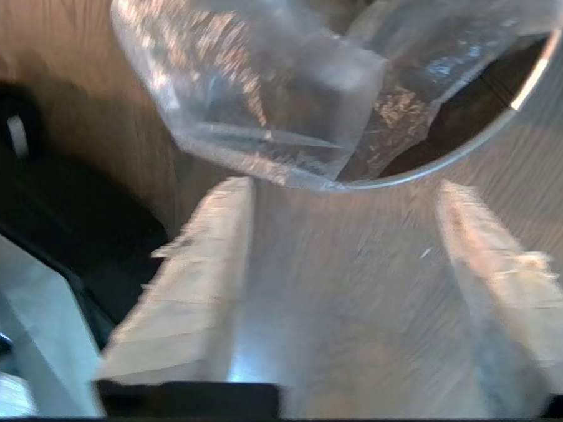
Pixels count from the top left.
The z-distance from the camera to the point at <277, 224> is 618 millimeters.
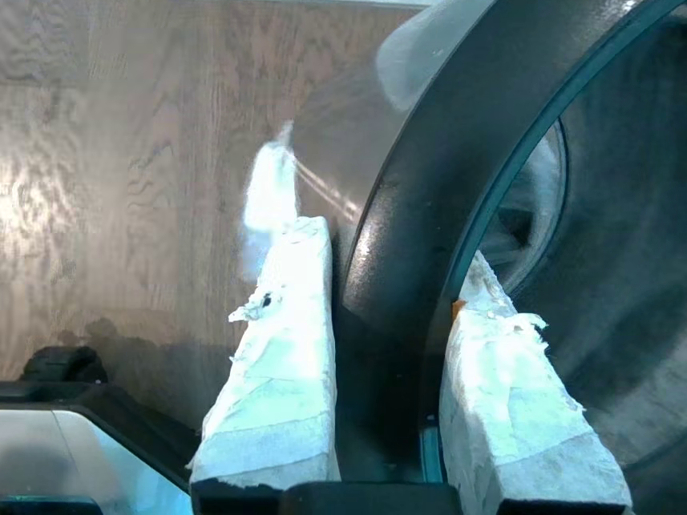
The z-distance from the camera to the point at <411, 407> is 108 millimeters.
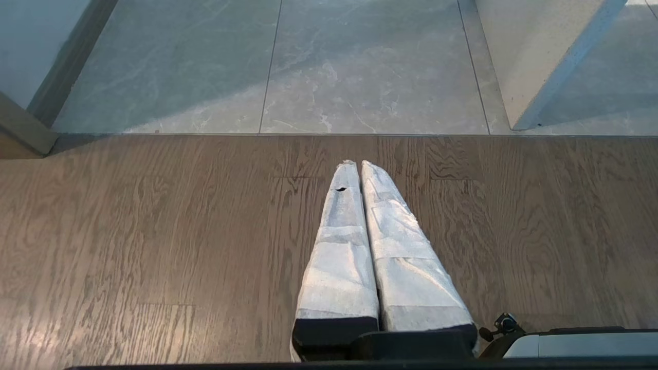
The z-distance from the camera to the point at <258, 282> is 720 millimeters.
